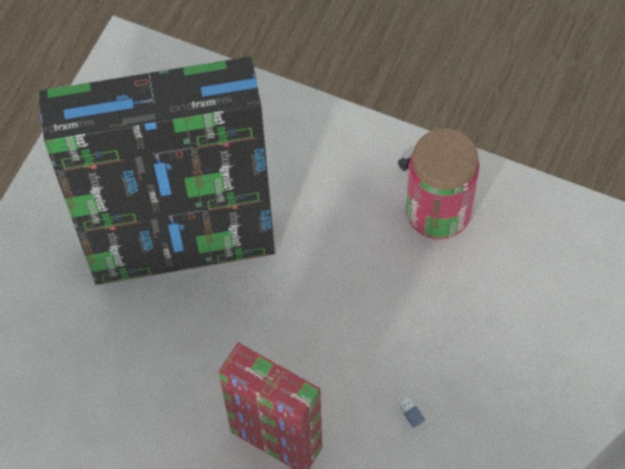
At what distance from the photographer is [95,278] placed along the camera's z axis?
62.27 inches

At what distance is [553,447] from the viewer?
150.4 centimetres

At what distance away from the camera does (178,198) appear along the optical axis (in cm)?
145.7

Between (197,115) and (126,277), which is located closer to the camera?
(197,115)

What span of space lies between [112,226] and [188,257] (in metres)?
0.122

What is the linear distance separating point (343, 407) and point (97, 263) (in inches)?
11.95

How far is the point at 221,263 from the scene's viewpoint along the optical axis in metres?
1.604

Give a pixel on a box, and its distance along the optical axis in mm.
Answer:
(271,407), 1362 mm

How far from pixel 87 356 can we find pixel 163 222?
180 millimetres

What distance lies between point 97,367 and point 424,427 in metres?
0.354

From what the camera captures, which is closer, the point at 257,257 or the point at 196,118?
the point at 196,118

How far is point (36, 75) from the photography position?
8.880 ft

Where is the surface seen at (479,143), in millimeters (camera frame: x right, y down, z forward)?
(303, -165, 2624)

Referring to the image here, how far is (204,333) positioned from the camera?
1.569 m

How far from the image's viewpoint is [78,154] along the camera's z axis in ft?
4.426

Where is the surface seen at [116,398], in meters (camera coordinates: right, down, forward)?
(-0.207, 0.173, 1.537)

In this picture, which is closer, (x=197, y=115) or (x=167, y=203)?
(x=197, y=115)

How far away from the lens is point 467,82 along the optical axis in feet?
8.802
